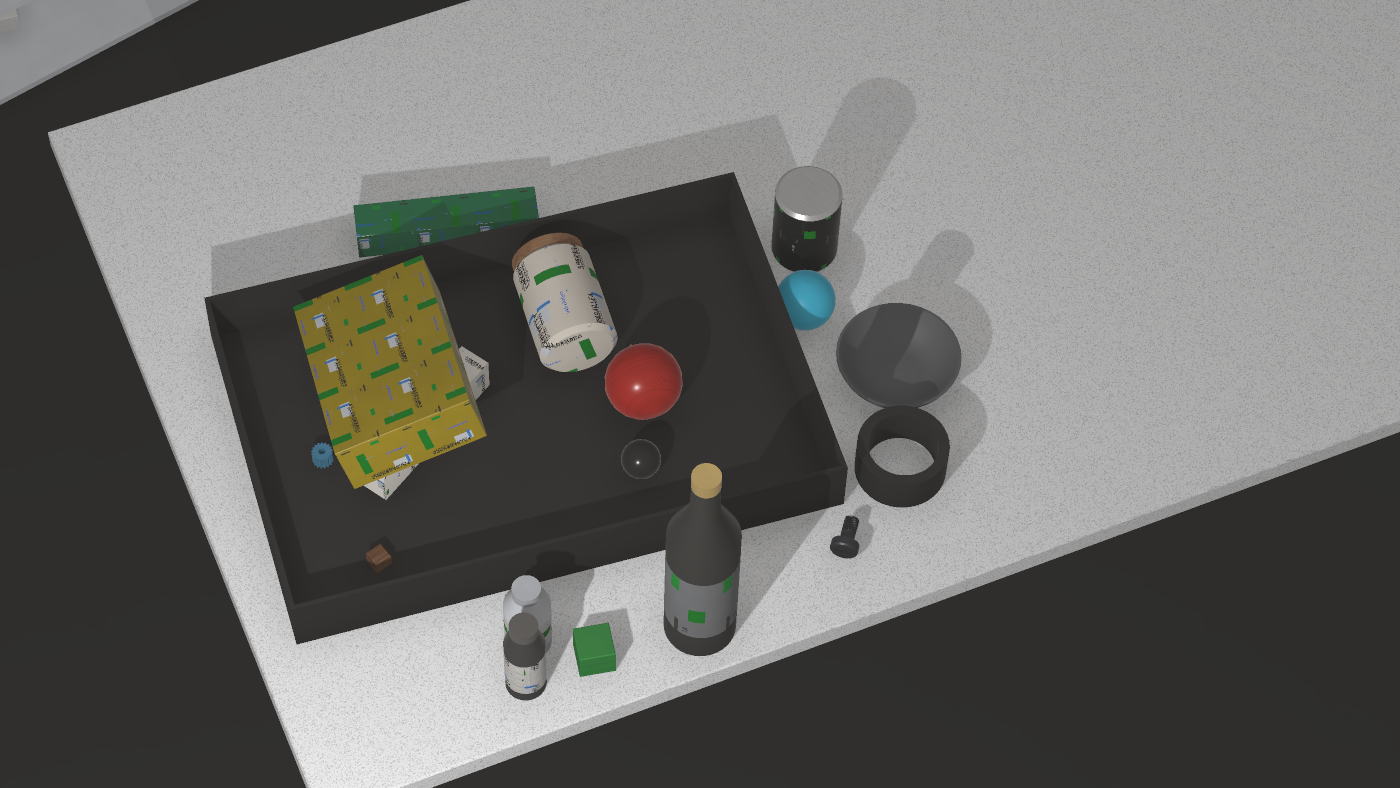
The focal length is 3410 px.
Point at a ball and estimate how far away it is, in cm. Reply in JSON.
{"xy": [641, 459], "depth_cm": 362.6}
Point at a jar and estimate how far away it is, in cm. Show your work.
Pixel: (563, 302)
Edge pixels: (539, 236), (586, 368)
Apparent span = sqrt((586 - 539)^2 + (368 - 236)^2) = 140 px
Real span: about 15.3 cm
Distance from the camera = focal length * real span / apparent span = 3410 * 15.3 / 140 = 372.7 cm
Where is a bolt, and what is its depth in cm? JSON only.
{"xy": [846, 539], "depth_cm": 359.3}
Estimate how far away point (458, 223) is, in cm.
378.5
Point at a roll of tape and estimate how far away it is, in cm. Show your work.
Pixel: (905, 428)
Edge pixels: (894, 506), (908, 406)
Apparent span = sqrt((908 - 894)^2 + (506 - 406)^2) = 101 px
Real span: about 11.0 cm
Distance from the camera = focal length * real span / apparent span = 3410 * 11.0 / 101 = 371.4 cm
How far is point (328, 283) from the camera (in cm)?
372.5
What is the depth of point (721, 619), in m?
3.495
